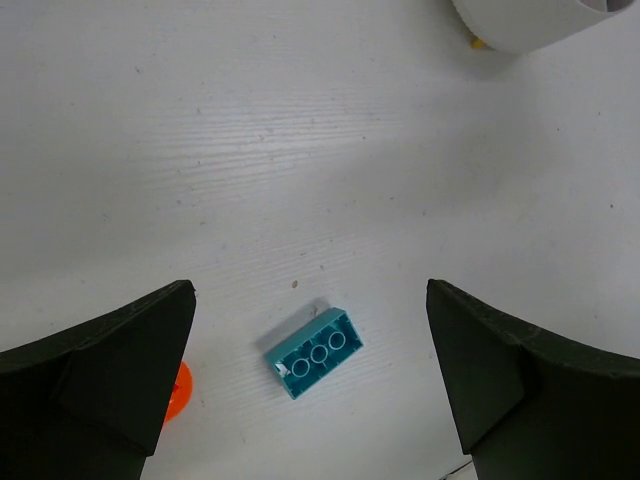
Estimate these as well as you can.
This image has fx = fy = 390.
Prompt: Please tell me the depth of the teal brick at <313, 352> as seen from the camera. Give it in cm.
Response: 28.1 cm

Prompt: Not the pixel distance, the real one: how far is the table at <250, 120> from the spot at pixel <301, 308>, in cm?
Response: 13.9 cm

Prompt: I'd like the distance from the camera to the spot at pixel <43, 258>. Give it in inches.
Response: 8.8 in

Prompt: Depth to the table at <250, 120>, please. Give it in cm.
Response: 27.1 cm

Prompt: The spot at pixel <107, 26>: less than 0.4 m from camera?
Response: yes

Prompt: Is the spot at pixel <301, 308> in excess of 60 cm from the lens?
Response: no

